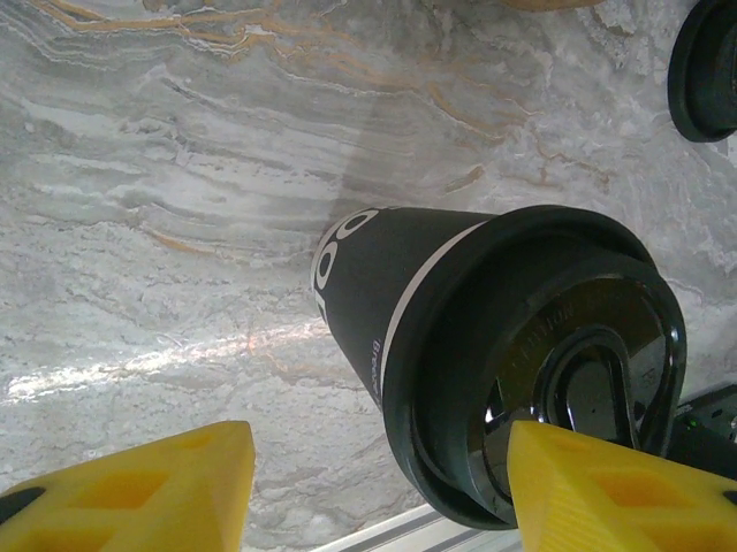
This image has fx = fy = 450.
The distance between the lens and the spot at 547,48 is 22.7 cm.
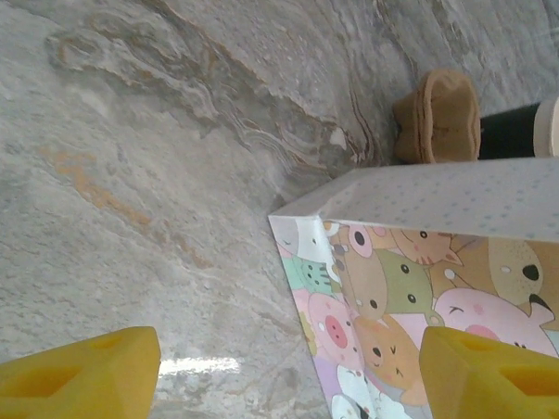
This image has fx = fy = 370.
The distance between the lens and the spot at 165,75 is 23.3 cm.
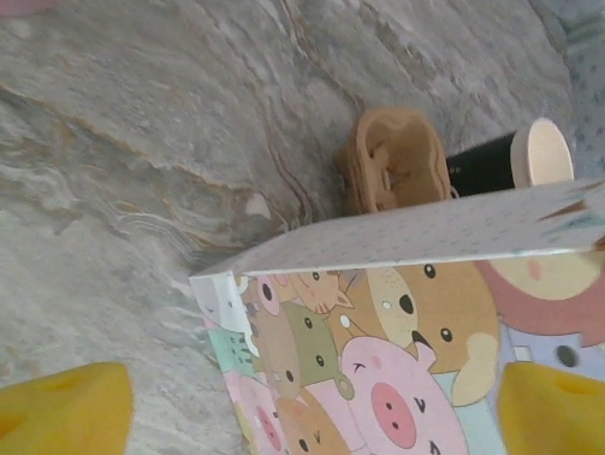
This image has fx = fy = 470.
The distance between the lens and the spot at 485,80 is 57.8 cm.
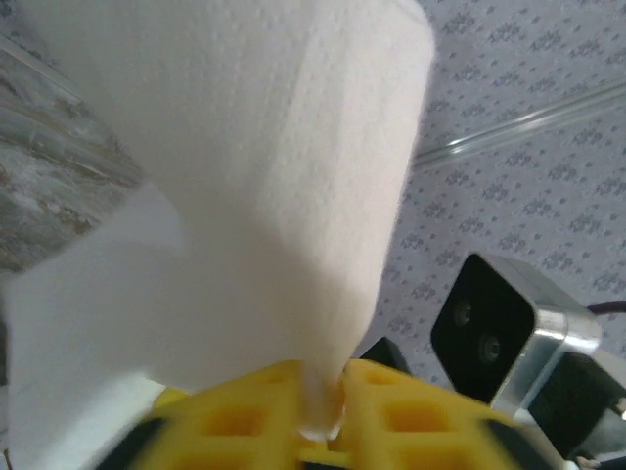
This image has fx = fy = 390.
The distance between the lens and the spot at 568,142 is 77.5 cm.
